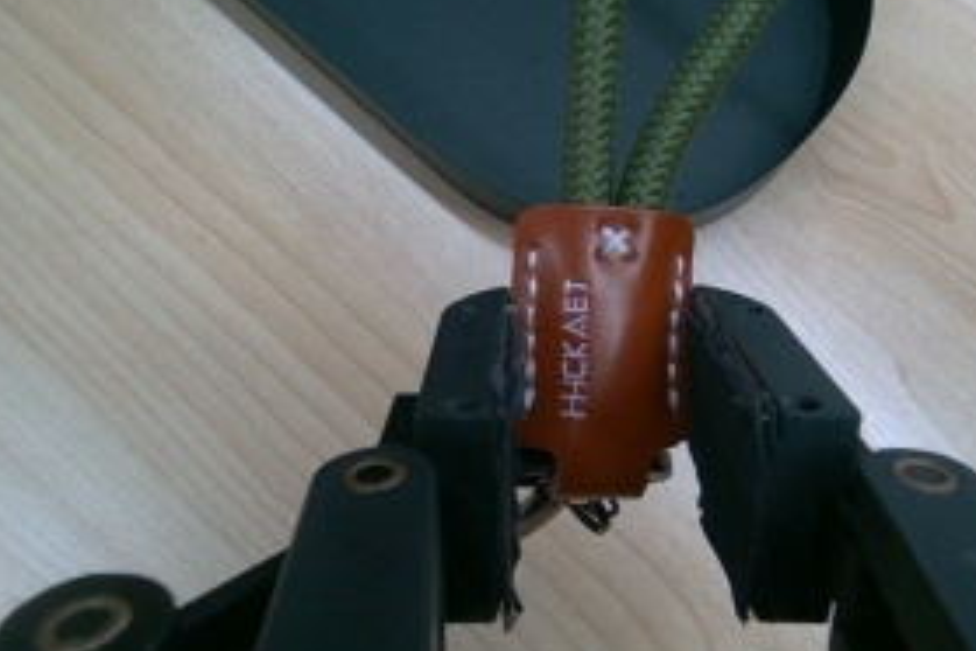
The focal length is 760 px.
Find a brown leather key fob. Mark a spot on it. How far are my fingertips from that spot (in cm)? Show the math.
Where the fingertips would meet: at (597, 351), depth ≈ 11.2 cm
Brown leather key fob: at (603, 351), depth ≈ 9.9 cm
Ahead = object depth - fingertip depth = 9.9 - 11.2 = -1.3 cm
Right of the fingertips ≈ 0.0 cm
Down from the fingertips ≈ -0.1 cm
Distance = √(ahead² + right² + down²) = √((-1.3)² + 0.0² + (-0.1)²) = 1.3 cm
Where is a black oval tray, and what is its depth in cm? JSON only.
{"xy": [411, 8], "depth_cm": 25.7}
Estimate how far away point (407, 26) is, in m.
0.26
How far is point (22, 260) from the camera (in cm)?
24.4
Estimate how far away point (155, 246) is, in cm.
24.4
